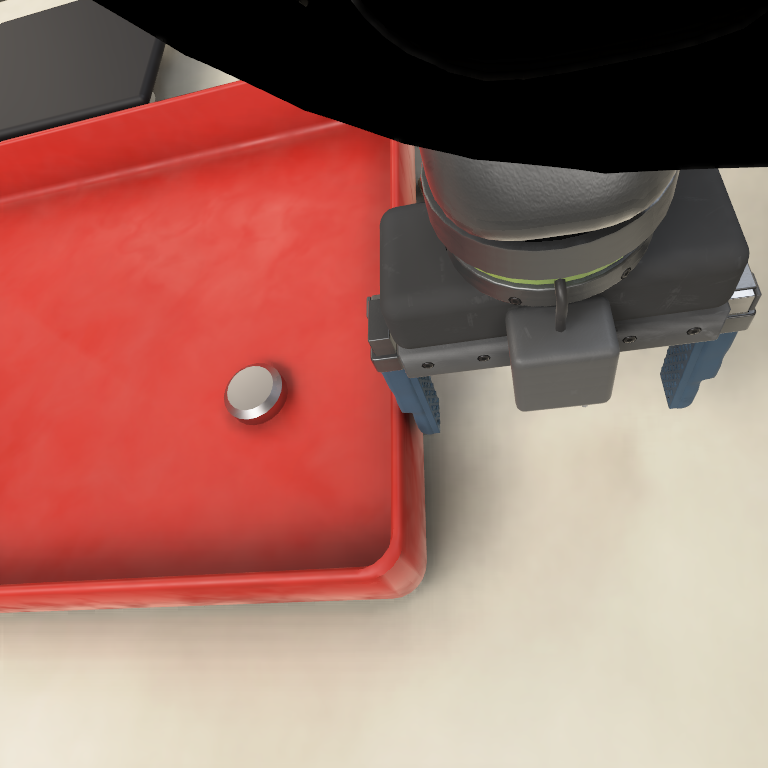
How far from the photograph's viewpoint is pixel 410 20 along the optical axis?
79 mm

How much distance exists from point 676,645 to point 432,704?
4.66 inches

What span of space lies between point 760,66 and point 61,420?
458mm

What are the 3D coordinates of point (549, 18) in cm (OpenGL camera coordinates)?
(2.1, 4.6, -7.5)

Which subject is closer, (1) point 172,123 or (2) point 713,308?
(2) point 713,308

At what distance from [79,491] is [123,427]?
0.159 ft

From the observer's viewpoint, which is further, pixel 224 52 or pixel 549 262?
pixel 549 262

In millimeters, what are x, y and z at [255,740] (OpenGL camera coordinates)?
(-65, -181, -301)

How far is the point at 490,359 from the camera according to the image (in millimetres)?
218

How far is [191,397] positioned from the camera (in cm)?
39.7

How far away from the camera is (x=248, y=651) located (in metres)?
0.322

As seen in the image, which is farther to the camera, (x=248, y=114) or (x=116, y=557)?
(x=248, y=114)

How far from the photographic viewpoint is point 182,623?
0.339 m

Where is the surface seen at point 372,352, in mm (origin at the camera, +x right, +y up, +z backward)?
(-5, 13, -242)

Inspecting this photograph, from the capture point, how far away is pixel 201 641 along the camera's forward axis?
331mm

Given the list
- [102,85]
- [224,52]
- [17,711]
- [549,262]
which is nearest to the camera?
[224,52]

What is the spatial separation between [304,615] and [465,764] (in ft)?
0.352

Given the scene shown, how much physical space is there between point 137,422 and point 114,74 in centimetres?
33.9

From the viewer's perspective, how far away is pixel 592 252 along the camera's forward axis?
0.150 meters

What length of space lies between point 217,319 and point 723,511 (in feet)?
1.097

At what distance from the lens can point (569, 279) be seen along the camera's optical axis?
16.5 cm

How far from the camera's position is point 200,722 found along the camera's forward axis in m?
0.311

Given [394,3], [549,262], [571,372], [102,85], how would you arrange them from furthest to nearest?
1. [102,85]
2. [571,372]
3. [549,262]
4. [394,3]
